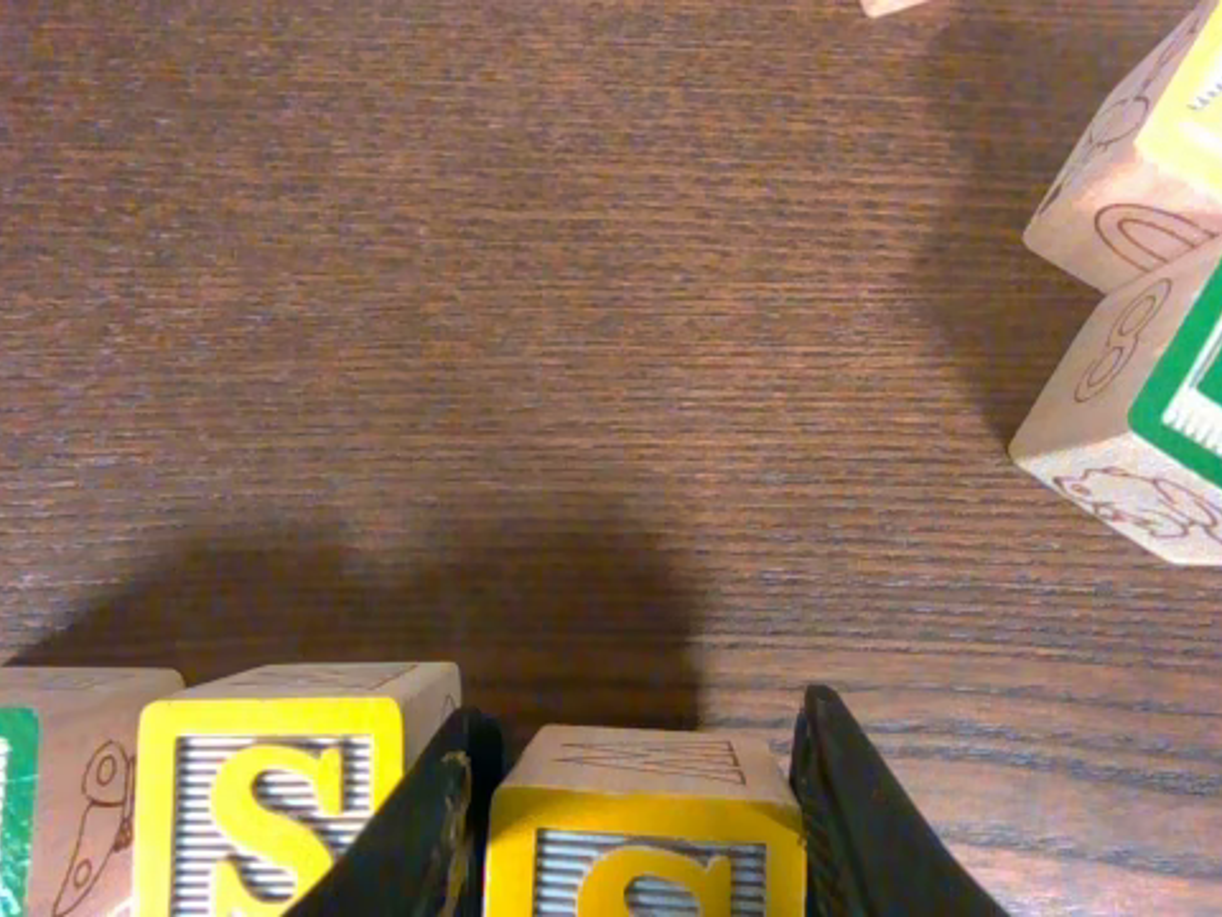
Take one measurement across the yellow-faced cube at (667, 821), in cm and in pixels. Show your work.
Physical span ≈ 2.6 cm
Endpoints: (492, 821), (800, 821)
Span in the image = 800 - 492 = 308 px
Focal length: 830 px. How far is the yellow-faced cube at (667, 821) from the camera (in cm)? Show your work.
Depth = focal length * physical span / span in the image = 830 * 2.6 / 308 = 7.0 cm
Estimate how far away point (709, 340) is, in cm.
12.6
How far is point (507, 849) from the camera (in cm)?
6.5
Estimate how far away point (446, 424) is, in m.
0.126
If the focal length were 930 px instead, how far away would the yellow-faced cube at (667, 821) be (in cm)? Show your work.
Depth = focal length * physical span / span in the image = 930 * 2.6 / 308 = 7.9 cm
